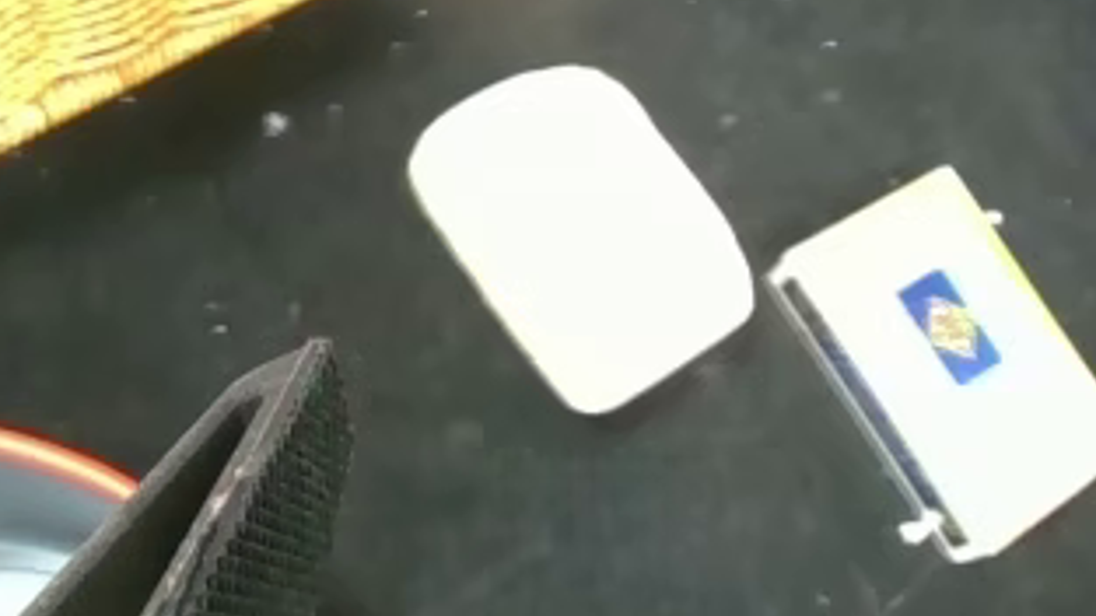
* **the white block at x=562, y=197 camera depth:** 11.2 inches
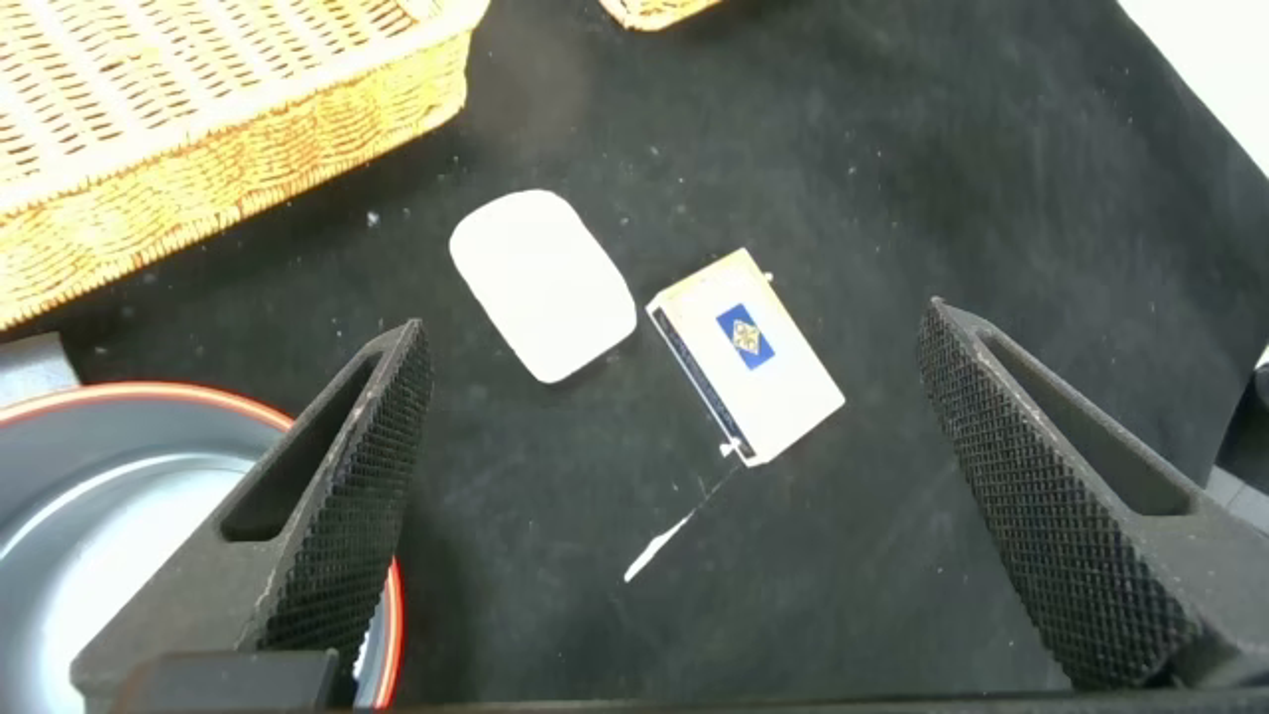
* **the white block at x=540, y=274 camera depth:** 11.5 inches
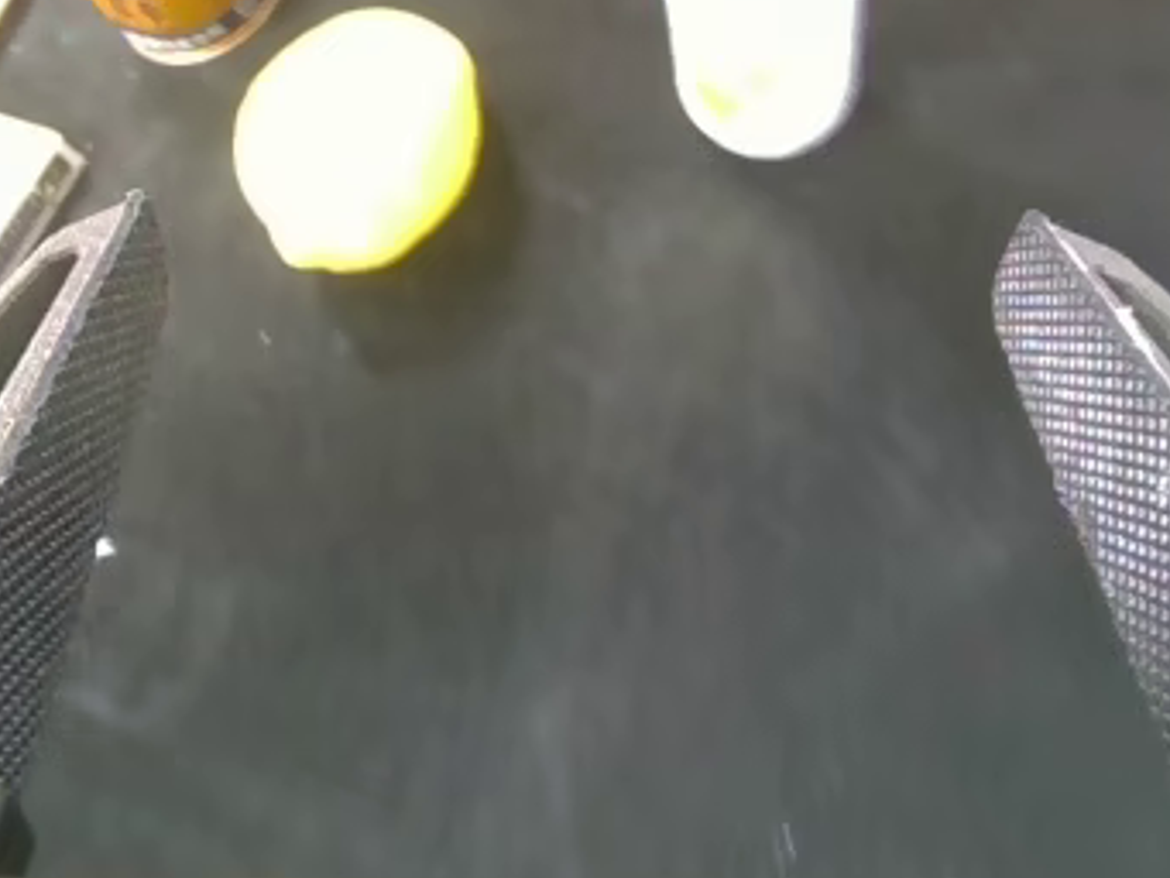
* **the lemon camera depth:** 12.6 inches
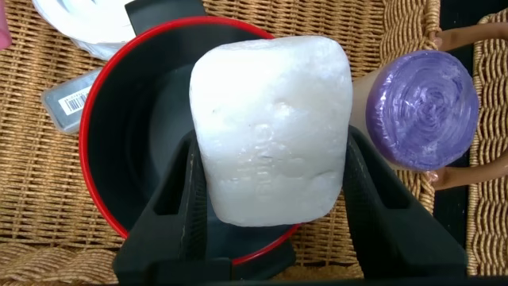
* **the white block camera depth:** 3.7 inches
